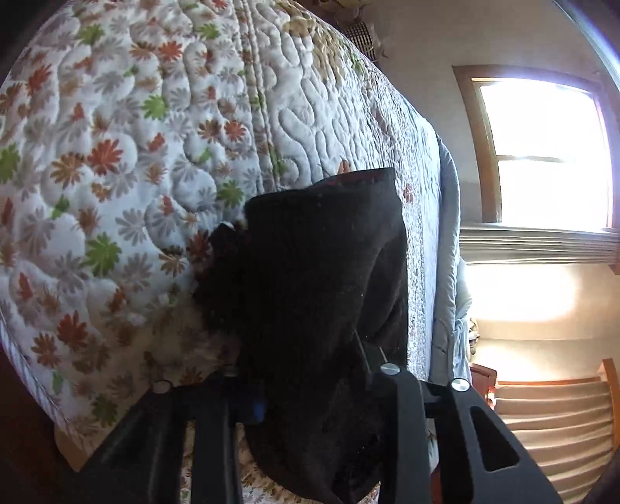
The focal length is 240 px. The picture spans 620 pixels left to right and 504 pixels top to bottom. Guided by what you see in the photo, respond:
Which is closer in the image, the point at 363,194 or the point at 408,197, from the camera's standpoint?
the point at 363,194

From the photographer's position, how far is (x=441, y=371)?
0.992 metres

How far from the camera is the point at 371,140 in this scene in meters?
0.262

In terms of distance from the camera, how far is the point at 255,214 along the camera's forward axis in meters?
0.083

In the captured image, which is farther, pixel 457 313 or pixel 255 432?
pixel 457 313

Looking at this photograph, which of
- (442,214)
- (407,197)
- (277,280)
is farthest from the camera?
(442,214)

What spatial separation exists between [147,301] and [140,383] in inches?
1.35

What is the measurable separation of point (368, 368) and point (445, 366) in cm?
123.0

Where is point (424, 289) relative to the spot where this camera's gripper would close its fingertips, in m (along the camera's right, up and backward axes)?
(0.398, -0.053, -0.626)

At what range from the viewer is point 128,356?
0.065 metres

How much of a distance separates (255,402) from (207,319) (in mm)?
46

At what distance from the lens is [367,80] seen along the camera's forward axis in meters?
0.271

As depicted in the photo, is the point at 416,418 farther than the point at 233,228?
No

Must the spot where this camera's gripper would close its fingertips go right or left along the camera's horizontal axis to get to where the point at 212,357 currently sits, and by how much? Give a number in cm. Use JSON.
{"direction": "left", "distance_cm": 4.5}

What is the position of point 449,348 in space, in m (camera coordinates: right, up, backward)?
(0.711, -0.432, -1.008)

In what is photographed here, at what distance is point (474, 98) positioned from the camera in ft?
4.014

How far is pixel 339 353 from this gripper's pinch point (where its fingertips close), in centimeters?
3.6

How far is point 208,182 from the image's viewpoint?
9.5 cm

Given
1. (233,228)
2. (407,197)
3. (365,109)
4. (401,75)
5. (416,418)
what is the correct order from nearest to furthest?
(416,418)
(233,228)
(365,109)
(407,197)
(401,75)

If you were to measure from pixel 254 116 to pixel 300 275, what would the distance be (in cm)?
9.3

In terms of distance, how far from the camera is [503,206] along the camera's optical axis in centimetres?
153.5

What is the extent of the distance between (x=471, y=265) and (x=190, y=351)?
220.4 centimetres

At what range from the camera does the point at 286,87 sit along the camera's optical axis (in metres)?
0.125

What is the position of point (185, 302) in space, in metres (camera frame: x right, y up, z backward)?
(-0.052, -0.016, -0.088)

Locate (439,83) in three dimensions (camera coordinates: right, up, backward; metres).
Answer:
(1.054, 1.466, -1.295)

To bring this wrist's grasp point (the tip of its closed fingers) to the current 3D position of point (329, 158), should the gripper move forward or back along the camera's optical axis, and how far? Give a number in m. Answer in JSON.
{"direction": "forward", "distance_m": 0.039}

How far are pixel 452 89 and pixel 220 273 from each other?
2189mm
